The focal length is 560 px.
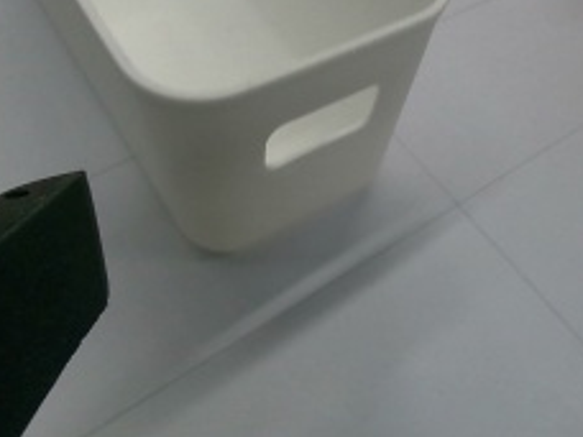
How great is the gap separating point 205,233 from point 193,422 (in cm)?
6.4

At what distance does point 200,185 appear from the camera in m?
0.168

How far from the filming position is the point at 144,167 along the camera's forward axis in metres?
0.229

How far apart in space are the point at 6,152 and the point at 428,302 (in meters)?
0.181

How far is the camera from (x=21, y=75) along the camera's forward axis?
0.262m

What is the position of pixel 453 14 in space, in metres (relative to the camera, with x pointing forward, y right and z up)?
(0.295, 0.088, 0.110)

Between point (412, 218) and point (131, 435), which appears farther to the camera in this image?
point (412, 218)

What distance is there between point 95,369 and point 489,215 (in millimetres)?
163

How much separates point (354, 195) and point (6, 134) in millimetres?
148

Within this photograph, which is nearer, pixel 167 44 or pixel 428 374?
pixel 428 374

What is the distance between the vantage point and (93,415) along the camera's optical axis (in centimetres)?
18.4

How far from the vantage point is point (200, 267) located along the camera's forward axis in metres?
0.214

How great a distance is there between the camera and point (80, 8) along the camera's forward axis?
0.151m

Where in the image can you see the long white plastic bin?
(249, 72)

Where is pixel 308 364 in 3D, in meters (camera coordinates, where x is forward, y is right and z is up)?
(0.195, 0.006, -0.051)

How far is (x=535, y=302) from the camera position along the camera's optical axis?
0.684 feet

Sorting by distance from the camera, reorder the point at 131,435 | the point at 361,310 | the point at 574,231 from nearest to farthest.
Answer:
the point at 131,435 < the point at 361,310 < the point at 574,231

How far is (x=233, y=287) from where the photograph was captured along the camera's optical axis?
20.9 centimetres
